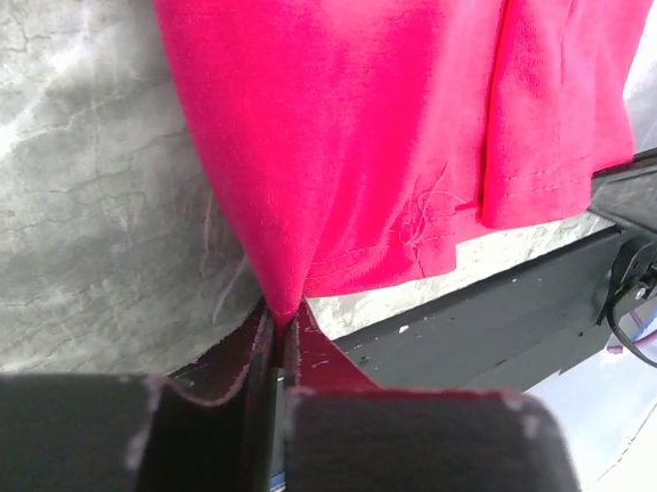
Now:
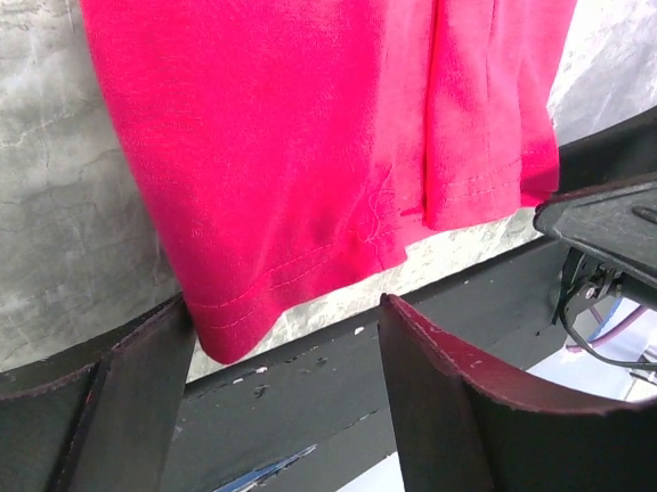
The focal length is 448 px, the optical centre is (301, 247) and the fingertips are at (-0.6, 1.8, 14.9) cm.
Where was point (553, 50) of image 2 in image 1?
[633, 32]
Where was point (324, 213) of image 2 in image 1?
[373, 209]
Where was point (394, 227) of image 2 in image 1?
[443, 232]
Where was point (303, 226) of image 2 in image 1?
[352, 222]
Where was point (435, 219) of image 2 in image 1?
[494, 216]
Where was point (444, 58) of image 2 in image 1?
[515, 39]
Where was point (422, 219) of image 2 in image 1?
[476, 214]
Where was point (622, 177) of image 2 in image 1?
out of view
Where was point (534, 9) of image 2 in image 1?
out of view
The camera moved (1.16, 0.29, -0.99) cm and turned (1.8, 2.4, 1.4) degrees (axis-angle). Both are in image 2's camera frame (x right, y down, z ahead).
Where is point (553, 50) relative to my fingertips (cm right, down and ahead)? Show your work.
Match in image 1: (633, 32)
Lens distortion: small
Corrected for the turn = (633, 32) rotated by (-1.8, -2.4, -1.4) degrees = (595, 48)
Shift in x = 595 - 553 = 42 px
Pixels from centre = 595 - 301 = 294 px
Depth = (focal length * move right - pixels from centre * move ahead) / shift = (448 * 1.16 - 294 * (-0.99)) / 42 = (519.68 - (-291.06)) / 42 = 810.74 / 42 = 19.3 cm
Right of the camera: about 11.0 cm
Down from the camera: about -8.6 cm
Offset = (right, down, depth) - fingertips = (11.0, -8.6, 19.3) - (-0.6, 1.8, 14.9) = (11.6, -10.4, 4.4) cm
Would the fingertips close on that exact spot? no
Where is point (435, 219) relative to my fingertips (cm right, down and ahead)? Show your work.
Match in image 1: (494, 216)
Lens distortion: small
Corrected for the turn = (494, 216) rotated by (-1.8, -2.4, -1.4) degrees = (471, 226)
Shift in x = 471 - 435 = 36 px
Pixels from centre = 471 - 301 = 170 px
Depth = (focal length * move right - pixels from centre * move ahead) / shift = (448 * 1.16 - 170 * (-0.99)) / 36 = (519.68 - (-168.3)) / 36 = 687.98 / 36 = 19.1 cm
Right of the camera = (x - centre x) * depth / focal length = (435 - 301) * 19.1 / 448 = 5.7 cm
Down from the camera = (y - centre y) * depth / focal length = (219 - 247) * 19.1 / 448 = -1.2 cm
Offset = (right, down, depth) - fingertips = (5.7, -1.2, 19.1) - (-0.6, 1.8, 14.9) = (6.3, -3.0, 4.2) cm
Would the fingertips close on that exact spot? no
